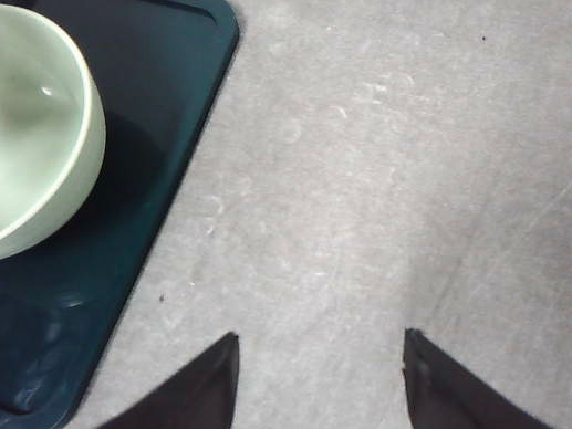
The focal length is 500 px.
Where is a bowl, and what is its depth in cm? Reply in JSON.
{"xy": [30, 126], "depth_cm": 28.4}
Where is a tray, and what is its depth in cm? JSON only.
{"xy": [38, 312], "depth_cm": 26.0}
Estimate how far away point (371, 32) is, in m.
0.305
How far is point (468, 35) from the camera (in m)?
0.301
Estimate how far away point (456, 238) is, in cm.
26.5
